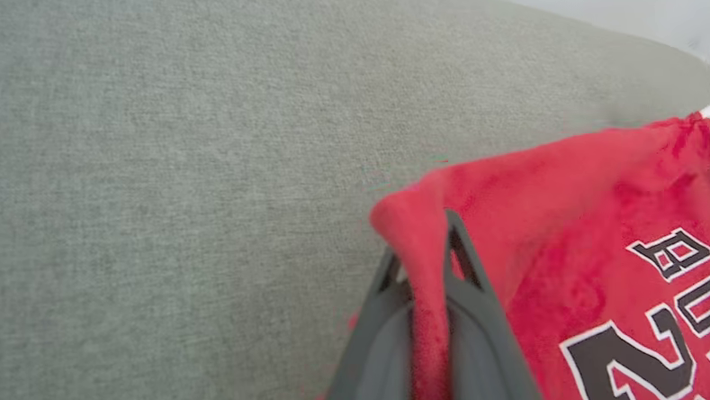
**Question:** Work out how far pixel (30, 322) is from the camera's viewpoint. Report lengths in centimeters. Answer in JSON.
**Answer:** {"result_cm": 12.6}

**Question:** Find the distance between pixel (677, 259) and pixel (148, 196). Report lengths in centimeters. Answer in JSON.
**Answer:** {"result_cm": 25.1}

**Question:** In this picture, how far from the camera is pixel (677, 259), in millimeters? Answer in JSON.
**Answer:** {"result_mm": 221}

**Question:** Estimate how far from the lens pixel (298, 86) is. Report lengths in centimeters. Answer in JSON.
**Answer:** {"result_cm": 20.3}

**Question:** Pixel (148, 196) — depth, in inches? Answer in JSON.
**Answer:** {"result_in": 6.0}

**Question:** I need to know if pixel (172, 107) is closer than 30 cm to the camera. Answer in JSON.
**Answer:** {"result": true}

